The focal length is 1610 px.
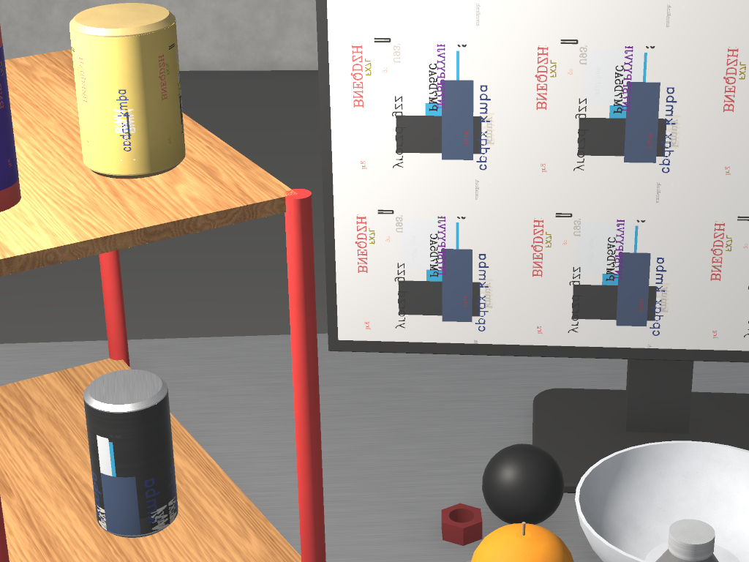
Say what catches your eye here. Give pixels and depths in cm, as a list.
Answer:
- can (131, 452): 125.5 cm

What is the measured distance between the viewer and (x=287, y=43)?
4.51m

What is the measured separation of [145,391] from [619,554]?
1.261 feet

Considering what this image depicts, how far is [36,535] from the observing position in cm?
129.9

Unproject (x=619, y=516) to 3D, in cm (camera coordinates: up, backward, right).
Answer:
(-18.8, -128.9, 19.6)

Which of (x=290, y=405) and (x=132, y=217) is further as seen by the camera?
(x=290, y=405)

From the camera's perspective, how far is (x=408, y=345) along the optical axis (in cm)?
140.6

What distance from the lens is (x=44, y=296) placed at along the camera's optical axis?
3.22 m

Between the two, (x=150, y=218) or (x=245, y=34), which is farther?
(x=245, y=34)

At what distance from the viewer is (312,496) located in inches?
47.53

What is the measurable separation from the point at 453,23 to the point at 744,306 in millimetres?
346

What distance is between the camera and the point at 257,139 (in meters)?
4.03

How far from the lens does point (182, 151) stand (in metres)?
1.17

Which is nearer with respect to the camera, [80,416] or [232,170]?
[232,170]

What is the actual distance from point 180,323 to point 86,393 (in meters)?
1.83

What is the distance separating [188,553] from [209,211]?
1.055ft

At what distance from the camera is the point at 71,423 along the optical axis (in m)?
1.46

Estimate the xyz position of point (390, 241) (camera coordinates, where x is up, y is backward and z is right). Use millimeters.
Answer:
(33, -1366, 13)
